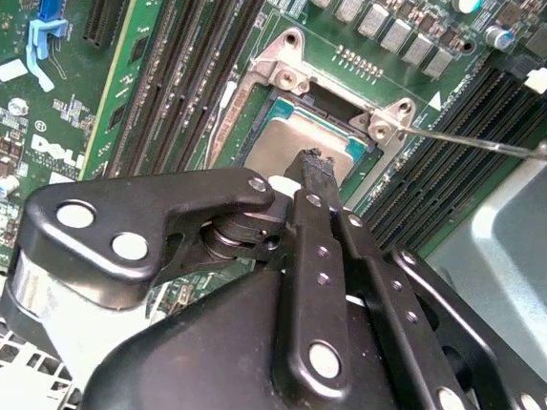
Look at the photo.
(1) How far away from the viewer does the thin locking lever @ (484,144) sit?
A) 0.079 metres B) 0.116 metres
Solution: B)
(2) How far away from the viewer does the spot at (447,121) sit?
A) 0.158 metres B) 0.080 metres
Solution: A)
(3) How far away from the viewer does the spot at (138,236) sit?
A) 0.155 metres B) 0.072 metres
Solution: B)
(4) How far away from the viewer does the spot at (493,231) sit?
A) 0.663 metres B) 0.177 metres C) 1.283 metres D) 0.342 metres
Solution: B)
